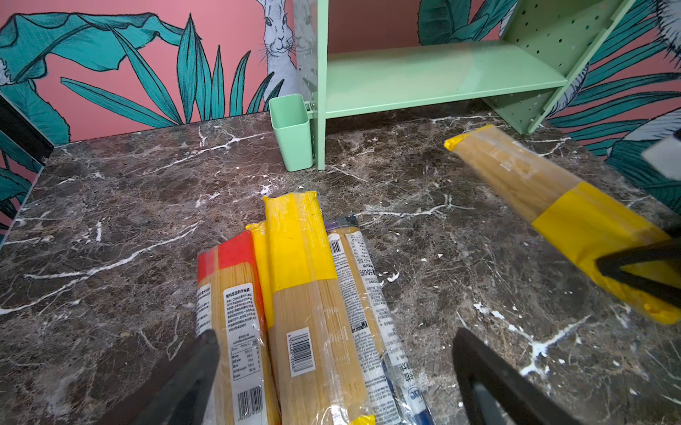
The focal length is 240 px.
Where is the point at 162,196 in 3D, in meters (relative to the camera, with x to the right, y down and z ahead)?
(-0.305, -0.014, 0.426)

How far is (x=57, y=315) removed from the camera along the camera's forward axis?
1.010 feet

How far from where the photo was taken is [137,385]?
268 millimetres

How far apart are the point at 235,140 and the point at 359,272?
38.8 cm

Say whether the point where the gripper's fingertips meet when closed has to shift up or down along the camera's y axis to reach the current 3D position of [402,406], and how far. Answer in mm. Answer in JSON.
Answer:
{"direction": "down", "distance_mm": 136}

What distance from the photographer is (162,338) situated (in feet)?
0.973

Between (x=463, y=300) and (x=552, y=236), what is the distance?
130 mm

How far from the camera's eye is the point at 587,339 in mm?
308

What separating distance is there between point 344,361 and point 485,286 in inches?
9.20

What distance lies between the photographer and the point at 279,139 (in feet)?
1.303

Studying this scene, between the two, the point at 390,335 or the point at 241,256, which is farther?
the point at 241,256

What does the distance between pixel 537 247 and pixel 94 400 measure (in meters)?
0.618

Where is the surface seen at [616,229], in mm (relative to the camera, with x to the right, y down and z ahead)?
(270, 22, 227)

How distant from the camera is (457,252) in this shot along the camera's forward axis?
37.5 cm

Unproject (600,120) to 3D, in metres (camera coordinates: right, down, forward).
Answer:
(0.631, -0.186, 0.563)

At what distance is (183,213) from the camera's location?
40.7cm

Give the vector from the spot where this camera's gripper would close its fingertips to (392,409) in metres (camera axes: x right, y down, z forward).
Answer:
(0.059, 0.138, 0.141)

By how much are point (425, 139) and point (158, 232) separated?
1.787 ft

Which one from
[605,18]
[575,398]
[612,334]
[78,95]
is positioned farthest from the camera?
[78,95]

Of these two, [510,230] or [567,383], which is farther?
[510,230]

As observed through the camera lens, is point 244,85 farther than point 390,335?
Yes

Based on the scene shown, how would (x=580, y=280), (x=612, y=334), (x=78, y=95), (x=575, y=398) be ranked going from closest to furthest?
(x=575, y=398), (x=612, y=334), (x=580, y=280), (x=78, y=95)

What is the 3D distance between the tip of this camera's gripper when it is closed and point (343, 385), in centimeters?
17.8

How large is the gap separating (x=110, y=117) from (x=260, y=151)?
34.4cm

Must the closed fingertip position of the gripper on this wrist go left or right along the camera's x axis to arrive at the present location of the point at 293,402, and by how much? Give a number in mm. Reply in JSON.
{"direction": "left", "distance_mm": 37}

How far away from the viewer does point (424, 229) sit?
39.8cm

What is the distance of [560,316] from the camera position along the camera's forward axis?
324 mm
